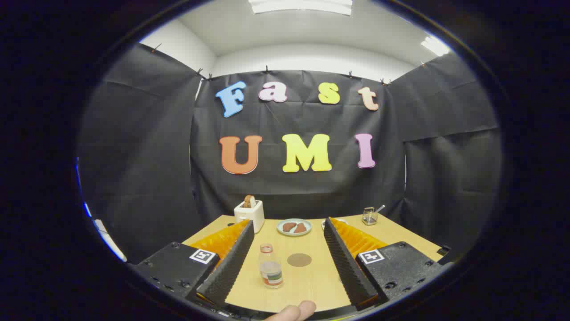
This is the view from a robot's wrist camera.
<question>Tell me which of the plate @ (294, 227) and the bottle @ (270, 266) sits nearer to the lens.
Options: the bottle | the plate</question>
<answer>the bottle</answer>
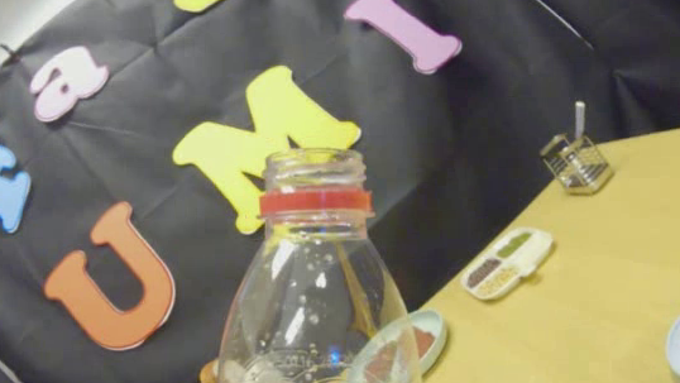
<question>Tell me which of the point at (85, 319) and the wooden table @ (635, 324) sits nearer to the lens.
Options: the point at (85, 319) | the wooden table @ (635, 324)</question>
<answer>the wooden table @ (635, 324)</answer>
